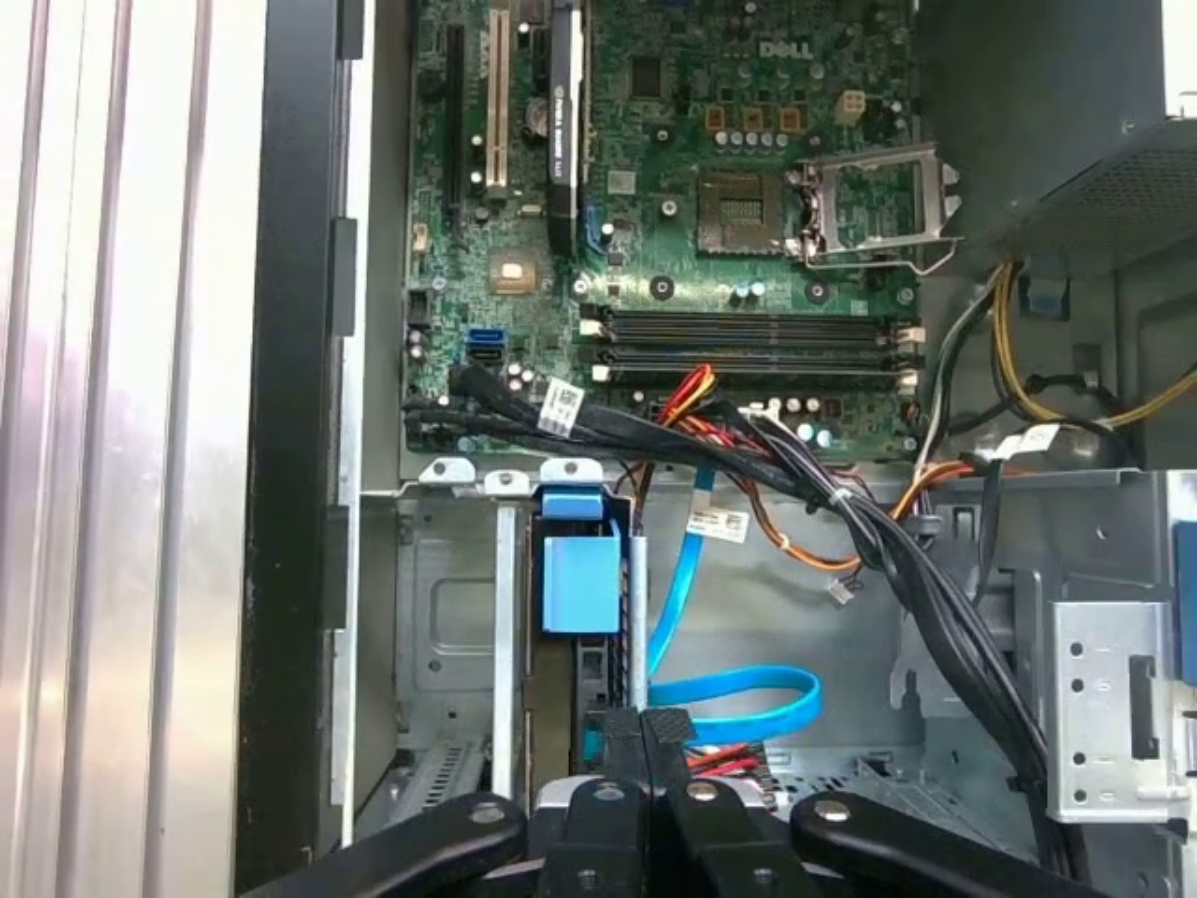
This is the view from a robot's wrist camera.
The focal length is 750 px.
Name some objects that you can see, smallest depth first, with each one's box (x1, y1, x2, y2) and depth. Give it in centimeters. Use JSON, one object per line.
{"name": "silver metal bracket", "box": [329, 629, 355, 806], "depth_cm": 19.2}
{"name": "silver metal bracket", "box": [417, 456, 477, 486], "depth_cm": 20.4}
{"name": "silver metal bracket", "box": [1046, 602, 1191, 823], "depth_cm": 20.6}
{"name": "silver metal bracket", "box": [539, 458, 604, 486], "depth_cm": 20.6}
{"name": "silver metal bracket", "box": [481, 470, 533, 500], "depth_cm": 20.6}
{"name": "silver metal bracket", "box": [492, 503, 526, 801], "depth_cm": 20.6}
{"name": "black cable bundle", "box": [408, 367, 1085, 879], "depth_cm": 24.7}
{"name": "silver metal bracket", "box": [387, 739, 484, 825], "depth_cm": 31.4}
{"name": "yellow cable", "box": [733, 462, 969, 572], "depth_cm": 32.8}
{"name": "yellow cable", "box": [993, 262, 1197, 428], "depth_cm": 34.1}
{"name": "silver metal bracket", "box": [784, 144, 961, 275], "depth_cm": 35.2}
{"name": "green motherboard", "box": [404, 0, 918, 462], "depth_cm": 35.5}

